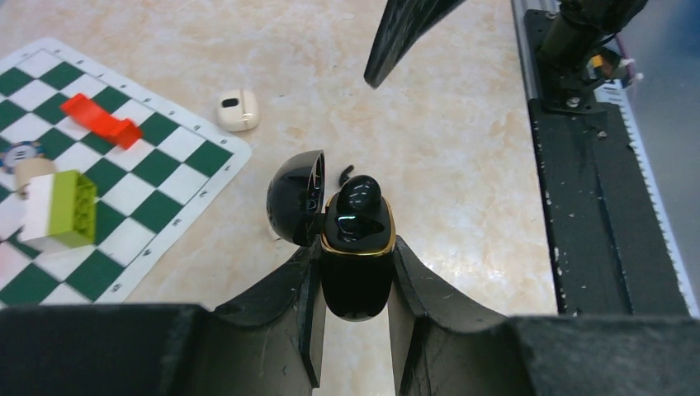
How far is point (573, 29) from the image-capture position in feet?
1.380

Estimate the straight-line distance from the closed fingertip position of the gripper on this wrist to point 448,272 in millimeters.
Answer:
214

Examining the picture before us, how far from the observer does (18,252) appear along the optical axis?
0.317 meters

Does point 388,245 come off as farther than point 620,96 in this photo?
No

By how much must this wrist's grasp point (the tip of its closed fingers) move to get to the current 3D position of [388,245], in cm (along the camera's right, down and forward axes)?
(0.9, -0.6, -4.8)

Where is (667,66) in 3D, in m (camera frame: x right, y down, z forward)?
(0.439, -0.186, 0.497)

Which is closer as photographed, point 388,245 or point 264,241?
point 388,245

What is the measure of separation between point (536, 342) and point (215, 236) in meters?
0.343

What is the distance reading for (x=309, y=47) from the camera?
0.472 metres

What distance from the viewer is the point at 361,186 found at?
0.379 ft

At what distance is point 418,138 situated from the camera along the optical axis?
0.411 metres

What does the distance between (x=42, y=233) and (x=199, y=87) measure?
0.222 m

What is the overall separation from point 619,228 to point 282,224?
395 millimetres

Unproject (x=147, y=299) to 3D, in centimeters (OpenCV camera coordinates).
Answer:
(-18.1, 8.8, 30.7)

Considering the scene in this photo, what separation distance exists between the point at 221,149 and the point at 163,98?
10.7 centimetres

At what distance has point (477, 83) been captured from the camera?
1.512ft

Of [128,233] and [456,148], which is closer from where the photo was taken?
[128,233]

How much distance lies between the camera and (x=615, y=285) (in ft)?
1.111

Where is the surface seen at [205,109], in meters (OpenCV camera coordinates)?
(-0.174, -0.103, 0.411)

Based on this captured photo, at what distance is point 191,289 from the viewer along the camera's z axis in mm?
314

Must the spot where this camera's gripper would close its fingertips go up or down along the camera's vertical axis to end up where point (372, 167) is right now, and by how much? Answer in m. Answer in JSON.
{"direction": "up", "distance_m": 0.053}

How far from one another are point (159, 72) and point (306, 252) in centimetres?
42.4

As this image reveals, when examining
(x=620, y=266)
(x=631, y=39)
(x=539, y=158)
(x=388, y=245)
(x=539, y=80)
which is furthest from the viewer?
(x=631, y=39)

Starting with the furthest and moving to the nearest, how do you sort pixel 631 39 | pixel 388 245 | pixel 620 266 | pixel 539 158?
pixel 631 39 > pixel 539 158 > pixel 620 266 > pixel 388 245

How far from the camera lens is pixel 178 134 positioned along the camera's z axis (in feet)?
1.279

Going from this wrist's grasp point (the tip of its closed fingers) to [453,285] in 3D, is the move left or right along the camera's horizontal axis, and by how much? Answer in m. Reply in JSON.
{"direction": "right", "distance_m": 0.091}

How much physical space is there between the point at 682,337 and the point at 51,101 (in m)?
0.541
